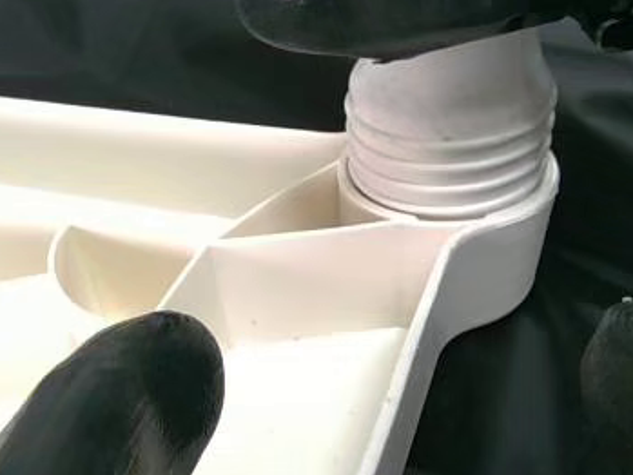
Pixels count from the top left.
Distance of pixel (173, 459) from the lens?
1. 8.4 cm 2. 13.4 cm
1
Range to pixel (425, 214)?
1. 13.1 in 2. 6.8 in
2
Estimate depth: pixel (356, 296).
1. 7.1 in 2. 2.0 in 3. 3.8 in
1
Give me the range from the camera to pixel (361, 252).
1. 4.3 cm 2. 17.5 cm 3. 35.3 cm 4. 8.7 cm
2
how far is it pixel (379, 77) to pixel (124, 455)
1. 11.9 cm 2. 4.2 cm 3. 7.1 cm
1
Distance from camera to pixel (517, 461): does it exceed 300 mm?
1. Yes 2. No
2
